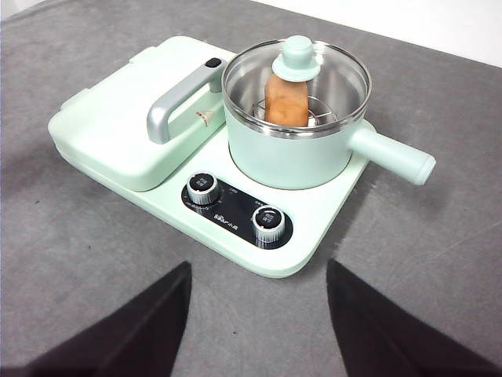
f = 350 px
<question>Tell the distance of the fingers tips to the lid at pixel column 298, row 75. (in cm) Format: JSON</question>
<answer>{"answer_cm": 27.2}</answer>
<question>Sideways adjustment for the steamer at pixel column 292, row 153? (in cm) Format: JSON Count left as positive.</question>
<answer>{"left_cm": -3.4}</answer>
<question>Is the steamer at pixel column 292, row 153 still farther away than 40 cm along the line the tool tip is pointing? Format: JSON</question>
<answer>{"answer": false}</answer>
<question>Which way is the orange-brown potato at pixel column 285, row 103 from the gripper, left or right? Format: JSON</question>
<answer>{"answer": "right"}</answer>
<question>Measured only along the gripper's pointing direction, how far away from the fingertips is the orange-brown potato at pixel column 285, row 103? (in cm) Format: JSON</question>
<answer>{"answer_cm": 27.2}</answer>
